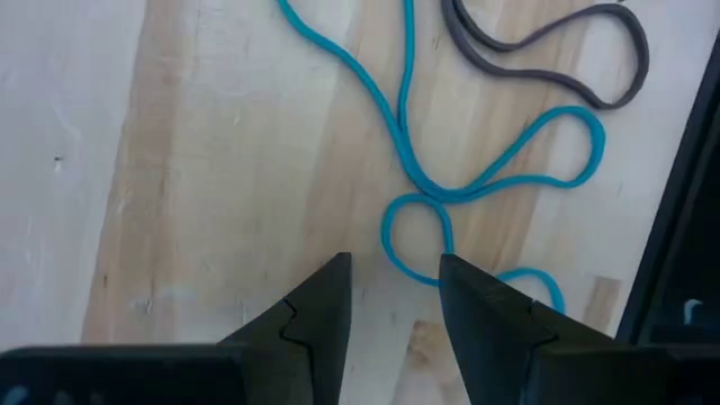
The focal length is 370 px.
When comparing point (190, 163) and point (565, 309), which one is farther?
point (565, 309)

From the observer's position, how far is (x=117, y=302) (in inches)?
3.29

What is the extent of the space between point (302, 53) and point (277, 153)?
0.024 m

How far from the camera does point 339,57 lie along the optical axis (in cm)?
8.7

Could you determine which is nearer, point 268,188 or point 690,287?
point 268,188

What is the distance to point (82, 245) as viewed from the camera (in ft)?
0.259

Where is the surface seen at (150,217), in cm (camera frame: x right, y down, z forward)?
(-4.8, 0.3, 8.2)

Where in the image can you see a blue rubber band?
[483,178]

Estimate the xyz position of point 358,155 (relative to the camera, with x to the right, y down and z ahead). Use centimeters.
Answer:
(-0.1, -1.3, 9.3)

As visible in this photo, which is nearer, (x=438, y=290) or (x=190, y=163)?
(x=190, y=163)

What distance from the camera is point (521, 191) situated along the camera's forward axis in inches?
4.35

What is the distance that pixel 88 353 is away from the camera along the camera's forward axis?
0.114 ft

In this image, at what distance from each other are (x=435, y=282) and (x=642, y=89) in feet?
0.301

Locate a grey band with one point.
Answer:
(563,68)

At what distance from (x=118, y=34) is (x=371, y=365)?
4.07 inches

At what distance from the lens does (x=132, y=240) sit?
0.082m

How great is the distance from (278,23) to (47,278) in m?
0.075

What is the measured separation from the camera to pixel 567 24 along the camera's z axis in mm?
103

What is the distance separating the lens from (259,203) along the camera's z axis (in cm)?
8.8
